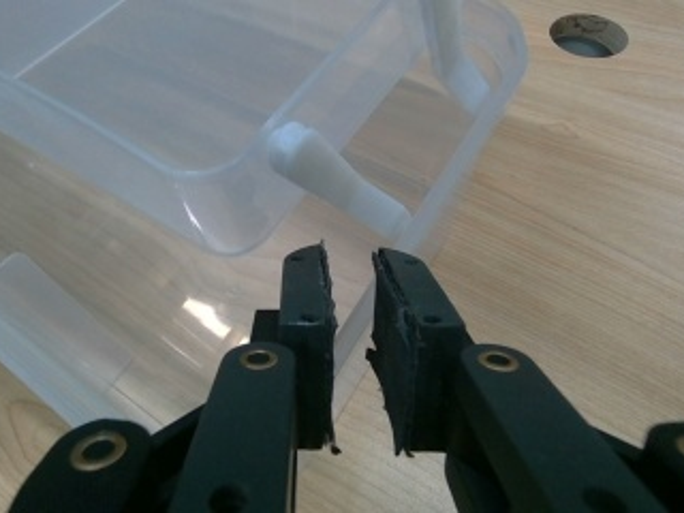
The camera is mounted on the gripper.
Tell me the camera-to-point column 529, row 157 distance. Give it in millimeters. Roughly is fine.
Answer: 273
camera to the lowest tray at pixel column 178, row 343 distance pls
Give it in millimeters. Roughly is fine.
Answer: 213
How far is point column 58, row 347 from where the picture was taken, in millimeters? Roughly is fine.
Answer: 209
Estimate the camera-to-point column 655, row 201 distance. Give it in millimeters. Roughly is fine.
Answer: 255
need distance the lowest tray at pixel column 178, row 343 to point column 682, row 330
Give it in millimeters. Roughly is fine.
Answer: 228
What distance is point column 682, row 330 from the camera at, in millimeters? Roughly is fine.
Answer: 217
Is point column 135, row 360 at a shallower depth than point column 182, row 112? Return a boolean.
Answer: True
